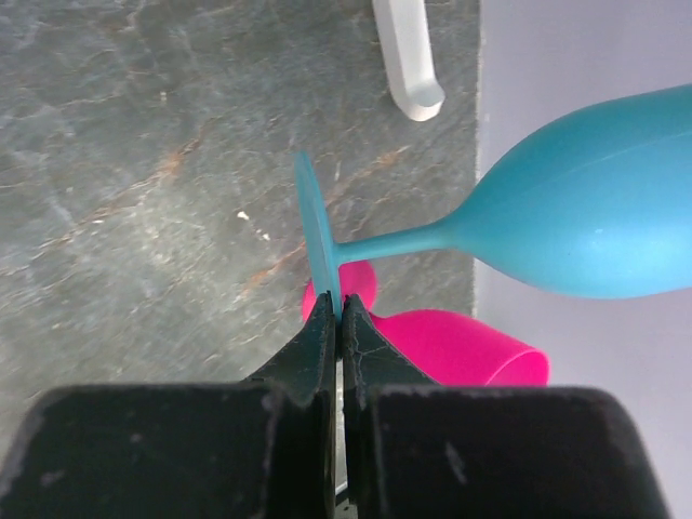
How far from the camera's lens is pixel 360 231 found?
0.347 meters

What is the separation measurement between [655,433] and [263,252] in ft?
1.346

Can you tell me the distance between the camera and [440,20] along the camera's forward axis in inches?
12.59

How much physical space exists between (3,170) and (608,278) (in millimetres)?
268

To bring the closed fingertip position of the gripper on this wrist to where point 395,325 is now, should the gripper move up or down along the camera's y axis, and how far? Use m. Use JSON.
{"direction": "down", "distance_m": 0.025}

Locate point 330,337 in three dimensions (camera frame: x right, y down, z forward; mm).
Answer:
(-4, 19, 104)

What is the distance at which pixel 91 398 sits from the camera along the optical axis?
33mm

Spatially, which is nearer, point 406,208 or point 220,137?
point 220,137

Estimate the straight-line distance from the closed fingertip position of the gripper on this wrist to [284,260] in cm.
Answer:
17.3

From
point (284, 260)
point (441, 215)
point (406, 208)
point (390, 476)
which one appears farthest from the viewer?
point (441, 215)

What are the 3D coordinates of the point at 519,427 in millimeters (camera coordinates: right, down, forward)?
(13, 13, 32)

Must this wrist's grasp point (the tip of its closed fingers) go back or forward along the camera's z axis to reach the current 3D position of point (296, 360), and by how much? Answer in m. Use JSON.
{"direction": "back", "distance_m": 0.060}

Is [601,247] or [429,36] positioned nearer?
[601,247]

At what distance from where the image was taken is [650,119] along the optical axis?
0.449 feet

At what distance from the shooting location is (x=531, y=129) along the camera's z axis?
373 millimetres

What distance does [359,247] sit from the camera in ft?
0.492

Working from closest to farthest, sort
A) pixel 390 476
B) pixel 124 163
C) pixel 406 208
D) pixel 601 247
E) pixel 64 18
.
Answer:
pixel 390 476 → pixel 601 247 → pixel 64 18 → pixel 124 163 → pixel 406 208

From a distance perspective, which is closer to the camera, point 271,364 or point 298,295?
point 271,364

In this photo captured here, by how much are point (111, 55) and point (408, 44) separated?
18.5cm

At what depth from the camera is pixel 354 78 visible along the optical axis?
0.296 metres

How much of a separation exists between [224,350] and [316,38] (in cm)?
22.6

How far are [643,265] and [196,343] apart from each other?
265 mm

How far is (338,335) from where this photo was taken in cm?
11.4

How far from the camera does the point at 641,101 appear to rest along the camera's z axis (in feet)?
0.475

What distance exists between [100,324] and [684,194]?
11.42 inches

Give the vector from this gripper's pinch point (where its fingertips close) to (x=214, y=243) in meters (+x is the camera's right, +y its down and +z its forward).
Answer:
(-0.085, -0.028, 0.130)

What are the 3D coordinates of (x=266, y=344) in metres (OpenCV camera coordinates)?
(-0.062, 0.066, 0.332)
